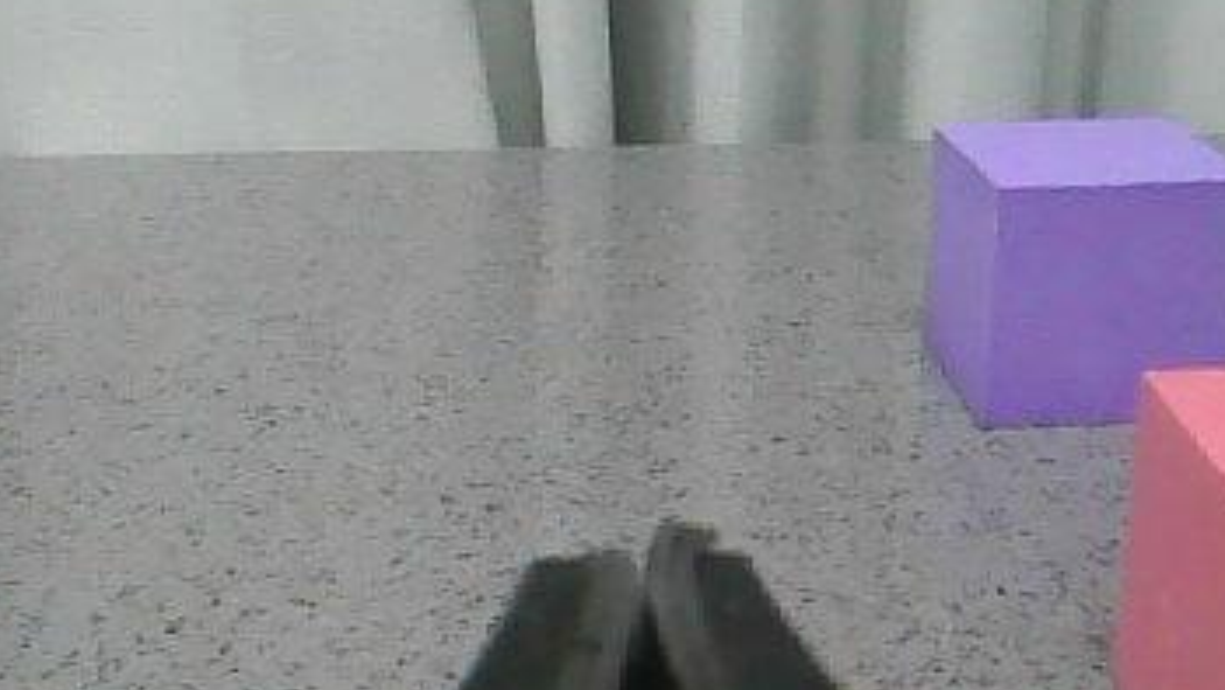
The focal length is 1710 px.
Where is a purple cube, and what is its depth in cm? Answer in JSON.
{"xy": [1093, 239], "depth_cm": 39.2}
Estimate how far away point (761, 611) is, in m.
0.11
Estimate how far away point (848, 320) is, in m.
0.48
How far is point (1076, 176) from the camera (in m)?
0.40
